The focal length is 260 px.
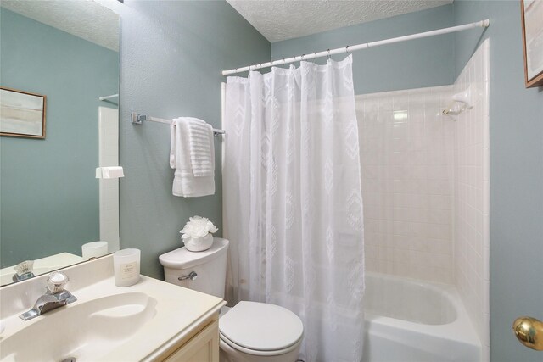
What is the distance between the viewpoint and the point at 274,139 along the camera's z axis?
1.60m

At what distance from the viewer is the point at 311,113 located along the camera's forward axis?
152 centimetres

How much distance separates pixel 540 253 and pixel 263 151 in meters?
1.32

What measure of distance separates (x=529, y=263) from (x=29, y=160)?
1707 millimetres

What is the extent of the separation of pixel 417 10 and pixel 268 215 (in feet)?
6.45

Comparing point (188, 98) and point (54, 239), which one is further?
point (188, 98)

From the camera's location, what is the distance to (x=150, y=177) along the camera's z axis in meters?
1.34

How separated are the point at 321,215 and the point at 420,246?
1.09 m

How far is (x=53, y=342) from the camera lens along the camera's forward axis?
80cm

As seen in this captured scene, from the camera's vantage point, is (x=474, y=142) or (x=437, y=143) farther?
(x=437, y=143)

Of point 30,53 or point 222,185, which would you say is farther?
point 222,185

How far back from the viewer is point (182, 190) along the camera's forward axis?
1390mm

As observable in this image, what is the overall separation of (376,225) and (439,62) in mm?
1362

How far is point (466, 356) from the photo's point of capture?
132 cm

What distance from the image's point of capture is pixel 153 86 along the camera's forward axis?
4.41ft

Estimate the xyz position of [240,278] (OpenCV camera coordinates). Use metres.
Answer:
(-0.21, 0.67, 1.78)

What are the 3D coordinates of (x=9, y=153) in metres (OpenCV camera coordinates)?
(-0.85, -0.09, 0.84)

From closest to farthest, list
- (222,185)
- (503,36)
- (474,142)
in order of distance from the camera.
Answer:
(503,36) < (474,142) < (222,185)

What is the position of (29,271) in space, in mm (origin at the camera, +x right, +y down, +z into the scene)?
(-843, 316, 903)

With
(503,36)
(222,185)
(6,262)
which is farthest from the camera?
(222,185)

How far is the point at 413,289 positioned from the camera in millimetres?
2039

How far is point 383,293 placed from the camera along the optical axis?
2131 millimetres

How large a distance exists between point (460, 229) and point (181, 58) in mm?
2137
